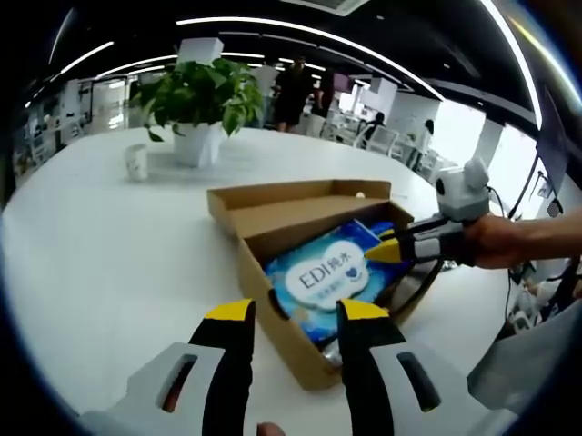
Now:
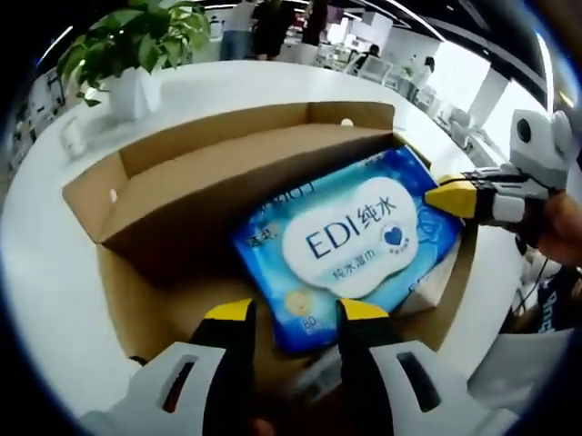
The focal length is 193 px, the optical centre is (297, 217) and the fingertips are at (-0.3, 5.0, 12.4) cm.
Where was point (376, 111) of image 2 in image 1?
[380, 186]
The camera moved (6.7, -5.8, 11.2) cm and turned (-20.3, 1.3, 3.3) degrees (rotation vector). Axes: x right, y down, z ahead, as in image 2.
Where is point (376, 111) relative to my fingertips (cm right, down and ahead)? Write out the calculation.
In image 1: (380, 186)
Lens distortion: too large to triangulate
Depth ≈ 20.9 cm
Right of the camera ≈ 10.3 cm
Down from the camera ≈ -13.8 cm
From the fingertips = (right, down, depth) − fingertips = (10.3, -13.8, 20.9) − (-0.3, 5.0, 12.4) = (10.6, -18.8, 8.5) cm
Between the fingers? no
